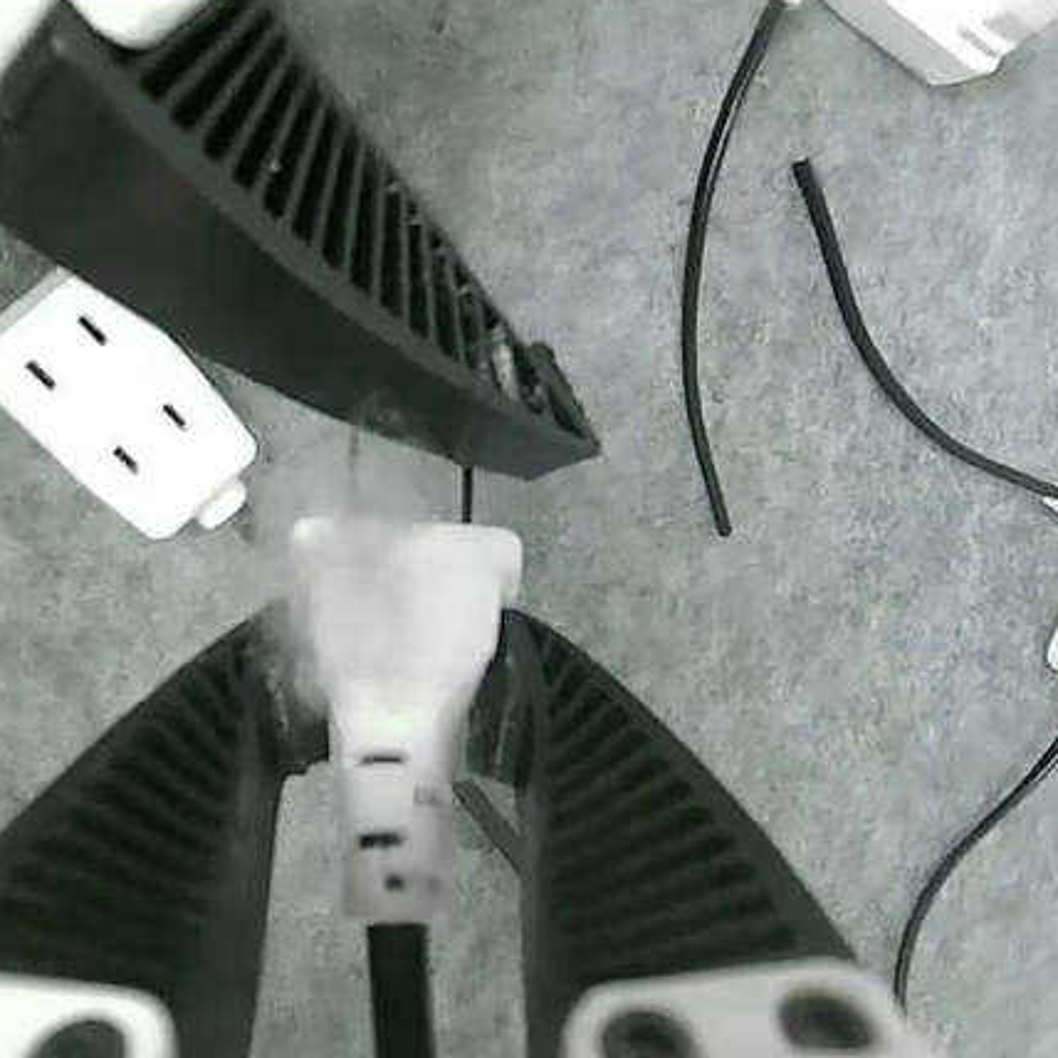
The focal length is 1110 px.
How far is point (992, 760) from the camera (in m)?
0.337
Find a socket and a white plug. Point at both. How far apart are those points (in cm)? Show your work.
Socket: at (112, 401), depth ~ 20.6 cm
White plug: at (396, 589), depth ~ 11.7 cm
Offset across the image ~ 6.4 cm
Depth offset = 20.6 - 11.7 = 8.9 cm
Straight-line distance = sqrt(offset across the image**2 + depth offset**2) = sqrt(6.4**2 + 8.9**2) = 11.0 cm
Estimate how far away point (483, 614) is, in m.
0.119
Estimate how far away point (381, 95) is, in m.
0.232
